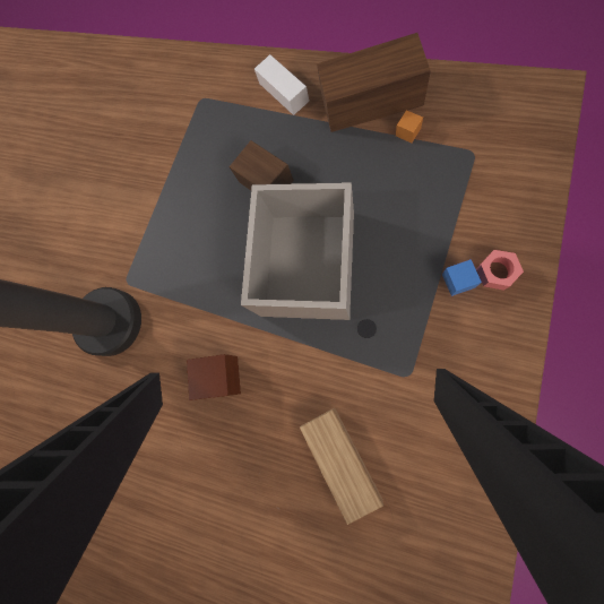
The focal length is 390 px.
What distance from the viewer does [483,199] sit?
0.473 m

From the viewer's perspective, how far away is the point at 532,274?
44.8 centimetres

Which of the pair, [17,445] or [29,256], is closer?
[17,445]

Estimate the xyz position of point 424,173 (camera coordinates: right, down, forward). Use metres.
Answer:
(0.154, -0.161, 0.490)

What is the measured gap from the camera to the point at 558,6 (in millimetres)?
1366

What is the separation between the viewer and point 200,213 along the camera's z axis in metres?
0.532

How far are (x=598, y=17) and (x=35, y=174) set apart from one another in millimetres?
1786

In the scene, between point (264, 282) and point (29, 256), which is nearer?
point (264, 282)

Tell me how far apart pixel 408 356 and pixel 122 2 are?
6.829 feet

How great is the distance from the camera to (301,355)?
474 mm

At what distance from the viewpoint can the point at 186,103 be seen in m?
0.571

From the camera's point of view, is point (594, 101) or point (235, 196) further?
point (594, 101)

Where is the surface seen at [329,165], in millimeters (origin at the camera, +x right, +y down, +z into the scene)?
(37, -180, 514)

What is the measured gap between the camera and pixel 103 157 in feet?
1.894

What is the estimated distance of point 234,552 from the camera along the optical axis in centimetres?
44.5

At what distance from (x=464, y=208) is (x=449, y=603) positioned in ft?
1.403

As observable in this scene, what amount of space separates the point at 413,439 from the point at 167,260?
0.379m
